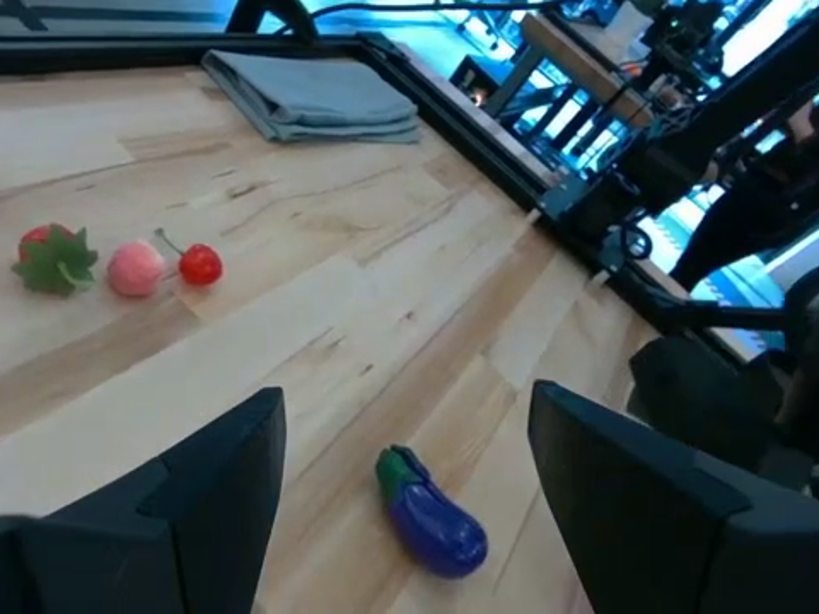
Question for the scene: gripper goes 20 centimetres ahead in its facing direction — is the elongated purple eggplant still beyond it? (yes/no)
No.
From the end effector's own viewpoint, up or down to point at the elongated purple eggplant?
down
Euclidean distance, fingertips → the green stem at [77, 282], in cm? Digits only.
22.5
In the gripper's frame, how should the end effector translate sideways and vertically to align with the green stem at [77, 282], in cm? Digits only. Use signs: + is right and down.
-14.9, 2.4
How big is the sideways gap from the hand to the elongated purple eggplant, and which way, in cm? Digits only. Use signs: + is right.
3.3
